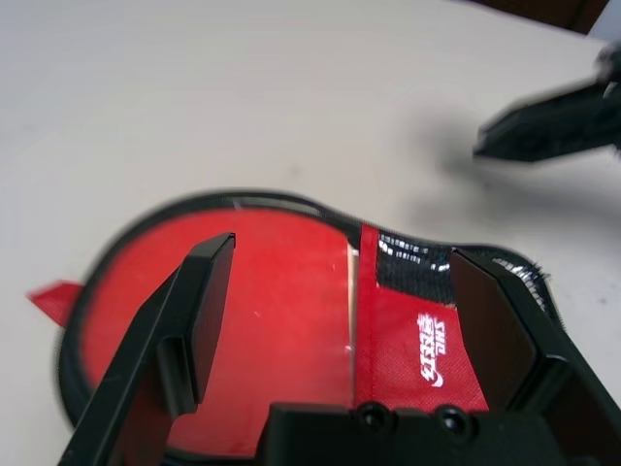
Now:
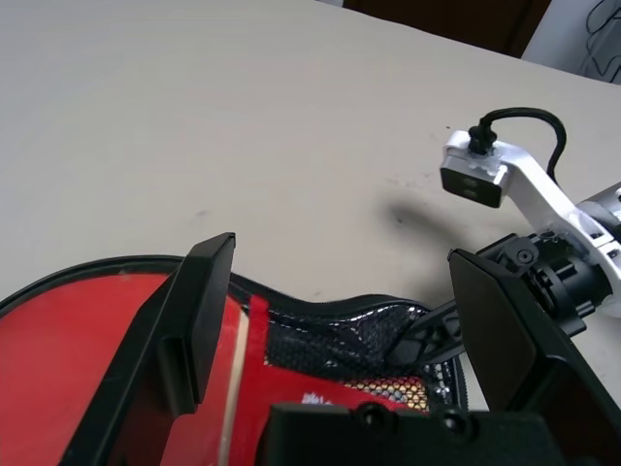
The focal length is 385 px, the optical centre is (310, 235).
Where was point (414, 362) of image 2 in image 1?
hidden
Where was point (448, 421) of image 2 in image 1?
on the gripper
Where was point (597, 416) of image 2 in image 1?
on the gripper
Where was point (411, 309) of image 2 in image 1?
hidden
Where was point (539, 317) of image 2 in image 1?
on the gripper
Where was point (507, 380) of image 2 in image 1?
on the gripper
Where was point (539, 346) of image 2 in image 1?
on the gripper
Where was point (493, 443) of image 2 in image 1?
on the gripper
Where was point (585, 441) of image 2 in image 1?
on the gripper
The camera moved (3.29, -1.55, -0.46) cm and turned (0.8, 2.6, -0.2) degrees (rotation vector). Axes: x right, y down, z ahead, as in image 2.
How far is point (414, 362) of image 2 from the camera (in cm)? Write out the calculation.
Match in image 1: hidden, so can't triangulate
Depth by eye ≈ 21.0 cm
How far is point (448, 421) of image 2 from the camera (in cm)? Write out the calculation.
Match in image 1: it moves with the camera, so can't triangulate
Depth by eye ≈ 6.0 cm
